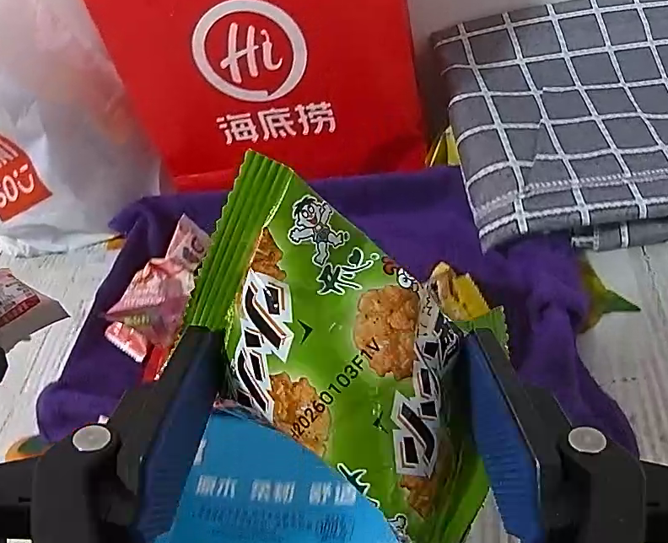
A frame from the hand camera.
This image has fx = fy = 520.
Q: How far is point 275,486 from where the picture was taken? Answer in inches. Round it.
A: 9 inches
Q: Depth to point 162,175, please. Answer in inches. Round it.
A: 19 inches
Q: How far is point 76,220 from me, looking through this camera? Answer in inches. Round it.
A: 18 inches
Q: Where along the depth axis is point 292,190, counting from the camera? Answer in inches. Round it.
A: 4 inches
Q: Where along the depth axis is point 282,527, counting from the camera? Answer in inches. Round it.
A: 8 inches
